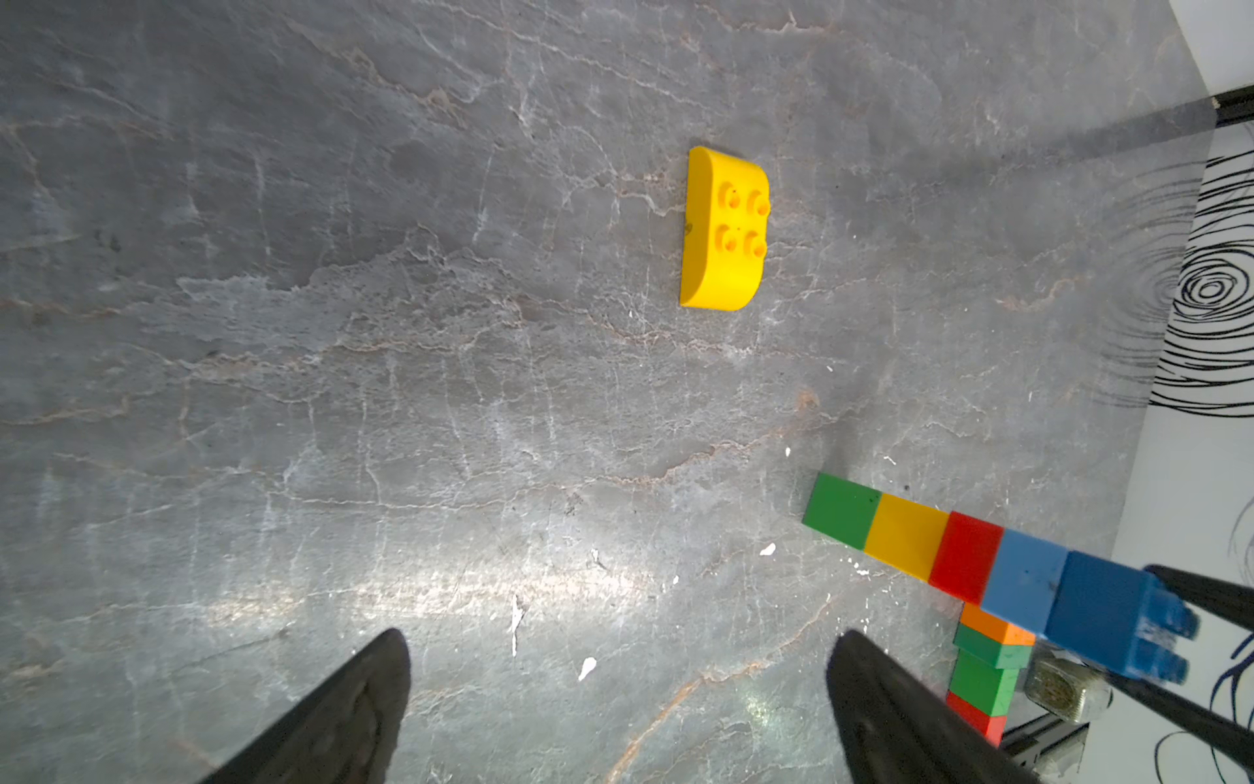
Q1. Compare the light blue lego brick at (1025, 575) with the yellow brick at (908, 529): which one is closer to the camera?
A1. light blue lego brick

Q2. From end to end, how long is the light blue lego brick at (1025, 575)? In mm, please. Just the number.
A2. 32

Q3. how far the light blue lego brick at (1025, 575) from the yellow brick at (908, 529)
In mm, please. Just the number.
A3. 48

